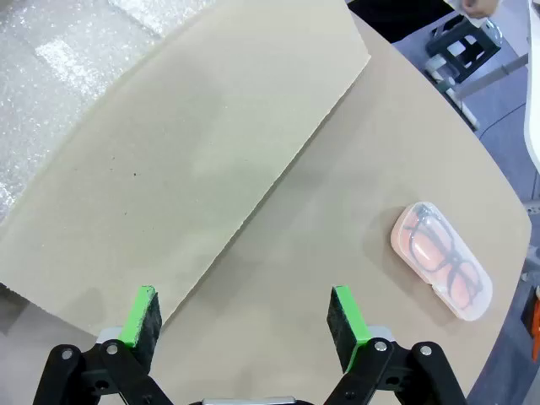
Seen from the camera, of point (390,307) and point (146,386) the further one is point (390,307).
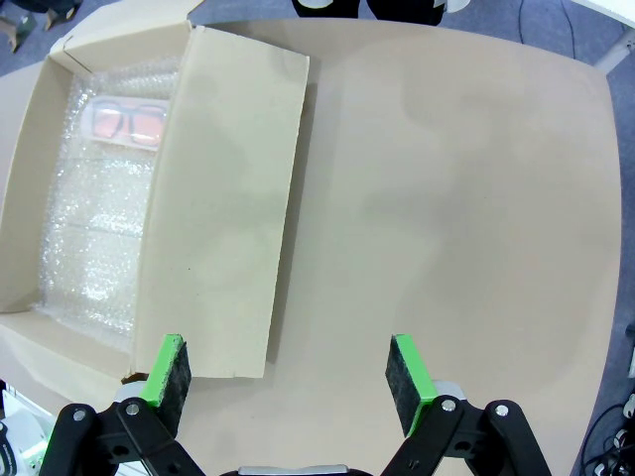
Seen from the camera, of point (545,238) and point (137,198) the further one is point (137,198).
